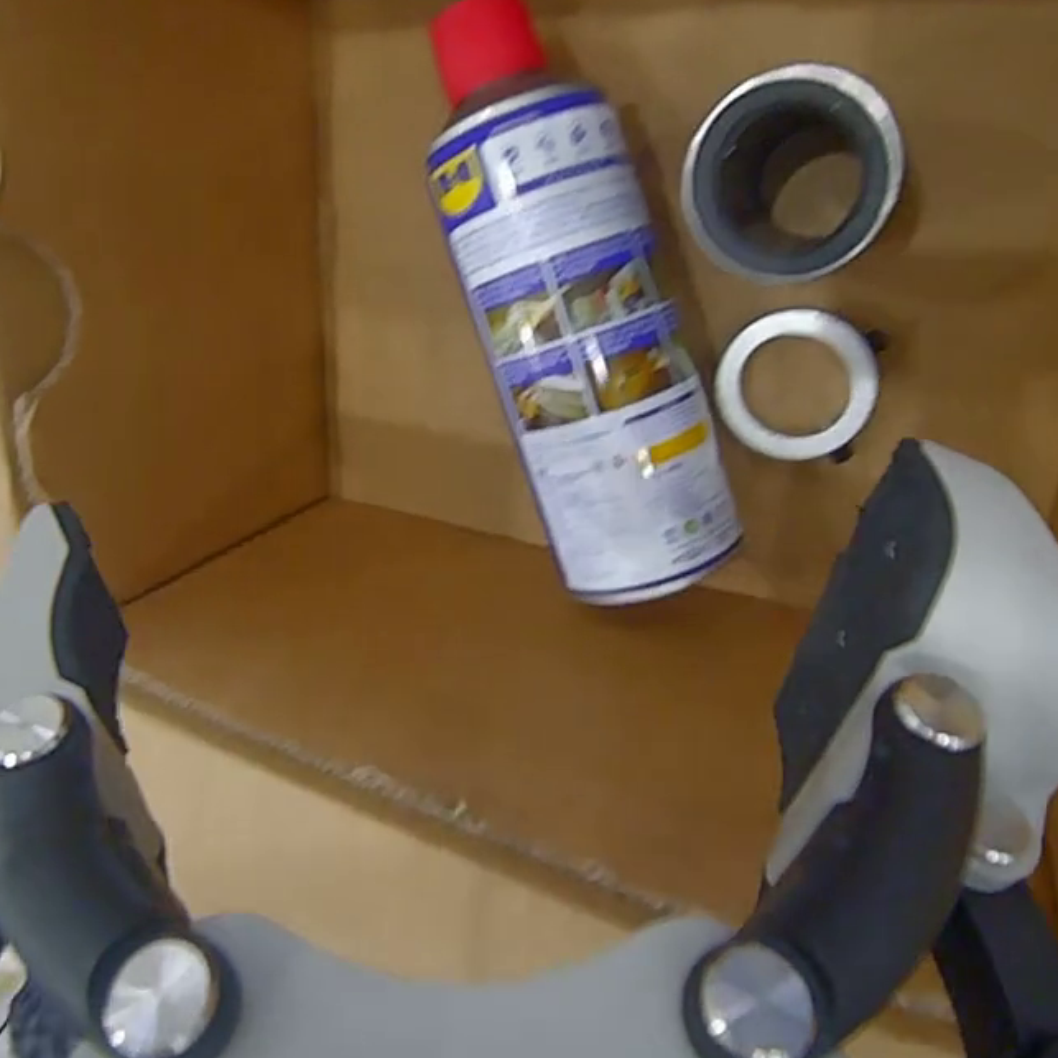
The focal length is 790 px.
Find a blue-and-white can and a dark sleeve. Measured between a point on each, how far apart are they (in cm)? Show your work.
Blue-and-white can: at (578, 316), depth ≈ 23.7 cm
Dark sleeve: at (792, 173), depth ≈ 24.8 cm
Difference in the image plane ≈ 8.5 cm
Depth difference = 24.8 − 23.7 = 1.1 cm
Total distance = √(difference in the image plane² + depth difference²) = √(8.5² + 1.1²) = 8.6 cm
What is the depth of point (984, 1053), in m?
0.070
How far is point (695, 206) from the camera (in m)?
0.205
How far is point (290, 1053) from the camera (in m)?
0.054
